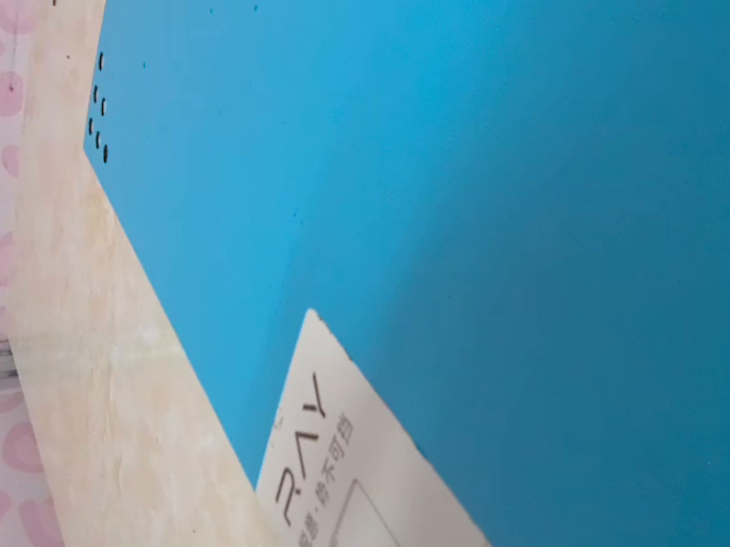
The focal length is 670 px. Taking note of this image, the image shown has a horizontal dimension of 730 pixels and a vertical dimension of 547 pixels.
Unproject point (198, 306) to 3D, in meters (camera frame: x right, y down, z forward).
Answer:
(-0.054, 0.010, 0.209)

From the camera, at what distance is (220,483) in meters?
0.263

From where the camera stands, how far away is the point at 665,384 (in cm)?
8.8

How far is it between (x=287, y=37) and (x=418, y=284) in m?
0.076

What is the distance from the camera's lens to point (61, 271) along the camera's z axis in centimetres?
43.6

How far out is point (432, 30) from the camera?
12.3 cm

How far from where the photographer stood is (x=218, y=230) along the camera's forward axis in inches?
7.76

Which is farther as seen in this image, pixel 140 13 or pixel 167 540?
pixel 167 540

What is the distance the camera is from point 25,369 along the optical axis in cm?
53.3

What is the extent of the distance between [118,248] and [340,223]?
0.775ft

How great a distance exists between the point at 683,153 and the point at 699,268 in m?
0.014

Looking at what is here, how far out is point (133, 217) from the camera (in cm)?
26.0

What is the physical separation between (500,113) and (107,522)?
1.172ft

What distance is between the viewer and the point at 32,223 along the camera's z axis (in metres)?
0.494

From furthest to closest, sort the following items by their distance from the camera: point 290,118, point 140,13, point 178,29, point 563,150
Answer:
point 140,13, point 178,29, point 290,118, point 563,150

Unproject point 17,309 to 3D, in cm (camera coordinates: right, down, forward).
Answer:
(-29.8, 2.8, 55.2)

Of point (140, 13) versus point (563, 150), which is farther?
point (140, 13)

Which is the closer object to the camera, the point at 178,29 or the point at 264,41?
the point at 264,41

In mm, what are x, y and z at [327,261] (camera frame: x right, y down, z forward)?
(-9, -3, 149)

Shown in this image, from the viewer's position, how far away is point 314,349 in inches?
6.02

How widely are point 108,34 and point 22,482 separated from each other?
44.5cm

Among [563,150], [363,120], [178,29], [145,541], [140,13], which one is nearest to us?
[563,150]

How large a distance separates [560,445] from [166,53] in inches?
7.48
